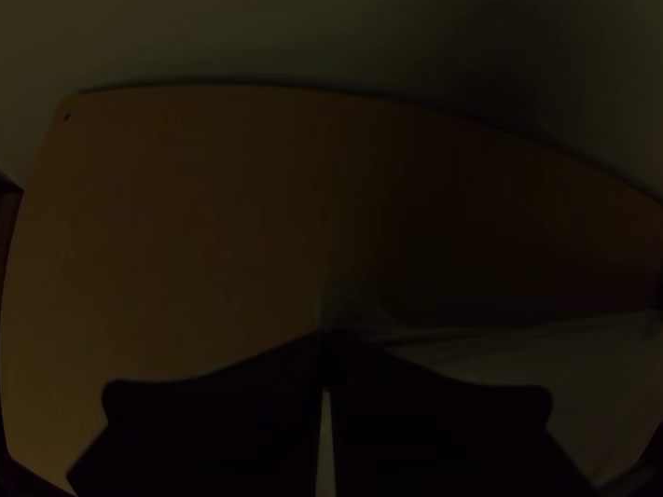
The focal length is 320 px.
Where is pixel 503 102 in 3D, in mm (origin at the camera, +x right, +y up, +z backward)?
(157, 134, -242)

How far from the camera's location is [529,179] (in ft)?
0.791

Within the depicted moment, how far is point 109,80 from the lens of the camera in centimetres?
22.6

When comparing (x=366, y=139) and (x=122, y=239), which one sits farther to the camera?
(x=366, y=139)

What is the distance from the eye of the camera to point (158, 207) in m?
0.203

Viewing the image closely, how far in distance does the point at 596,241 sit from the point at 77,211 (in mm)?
461

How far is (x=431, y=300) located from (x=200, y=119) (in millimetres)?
217

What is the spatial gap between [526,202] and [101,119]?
37.8 cm

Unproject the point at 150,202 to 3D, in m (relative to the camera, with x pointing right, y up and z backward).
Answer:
(-0.129, 0.033, -0.204)

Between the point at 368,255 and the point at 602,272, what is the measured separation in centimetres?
23.9

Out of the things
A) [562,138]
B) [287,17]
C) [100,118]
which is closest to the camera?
[287,17]

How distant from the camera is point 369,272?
20.6 cm

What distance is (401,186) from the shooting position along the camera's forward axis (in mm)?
224

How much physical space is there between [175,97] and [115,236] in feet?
0.416

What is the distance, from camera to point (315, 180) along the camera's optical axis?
0.219 metres

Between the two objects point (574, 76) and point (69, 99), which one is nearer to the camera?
point (574, 76)

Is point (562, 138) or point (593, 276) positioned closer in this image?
point (593, 276)

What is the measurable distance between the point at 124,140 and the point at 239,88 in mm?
105

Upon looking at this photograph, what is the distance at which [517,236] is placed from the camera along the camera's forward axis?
224 mm

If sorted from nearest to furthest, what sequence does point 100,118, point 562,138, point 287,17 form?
point 287,17, point 100,118, point 562,138

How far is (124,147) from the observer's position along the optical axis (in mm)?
213

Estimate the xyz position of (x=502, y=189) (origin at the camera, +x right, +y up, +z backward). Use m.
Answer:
(0.139, 0.048, -0.234)

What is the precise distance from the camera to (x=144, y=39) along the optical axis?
0.188 metres
